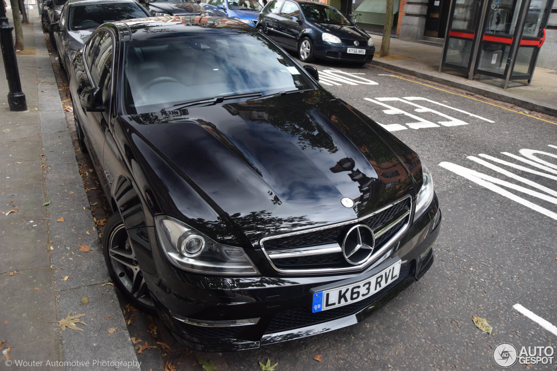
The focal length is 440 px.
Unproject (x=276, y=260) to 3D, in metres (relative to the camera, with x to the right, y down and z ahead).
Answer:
(-0.01, 0.37, 2.19)

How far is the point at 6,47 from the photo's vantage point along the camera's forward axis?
21.2 ft

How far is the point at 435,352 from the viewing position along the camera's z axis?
262 cm

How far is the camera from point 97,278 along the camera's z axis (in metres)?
3.10

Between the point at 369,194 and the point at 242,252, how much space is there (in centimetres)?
81

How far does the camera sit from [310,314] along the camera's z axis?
90.7 inches

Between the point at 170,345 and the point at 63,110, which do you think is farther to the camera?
the point at 63,110

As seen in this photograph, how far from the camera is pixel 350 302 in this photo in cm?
235

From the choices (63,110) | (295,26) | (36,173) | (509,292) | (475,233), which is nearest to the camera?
(509,292)

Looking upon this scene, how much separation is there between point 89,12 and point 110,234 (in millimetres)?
7204

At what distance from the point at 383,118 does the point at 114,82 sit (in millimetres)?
4920

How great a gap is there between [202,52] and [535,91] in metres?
8.60

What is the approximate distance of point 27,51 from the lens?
11602 millimetres

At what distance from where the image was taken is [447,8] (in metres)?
16.9

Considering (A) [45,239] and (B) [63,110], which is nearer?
(A) [45,239]

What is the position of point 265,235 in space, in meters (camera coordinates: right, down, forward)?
(-0.06, 0.24, 2.18)

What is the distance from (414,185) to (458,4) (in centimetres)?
959

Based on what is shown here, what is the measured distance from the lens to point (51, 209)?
3.95m

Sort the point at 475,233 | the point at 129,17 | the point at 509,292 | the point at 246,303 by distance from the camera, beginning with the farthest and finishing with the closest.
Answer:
the point at 129,17 → the point at 475,233 → the point at 509,292 → the point at 246,303

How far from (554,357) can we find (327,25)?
34.7 ft

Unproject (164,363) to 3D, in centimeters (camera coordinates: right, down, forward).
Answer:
(-66, 102, 253)

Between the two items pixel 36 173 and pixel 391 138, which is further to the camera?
pixel 36 173

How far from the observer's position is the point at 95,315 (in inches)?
109
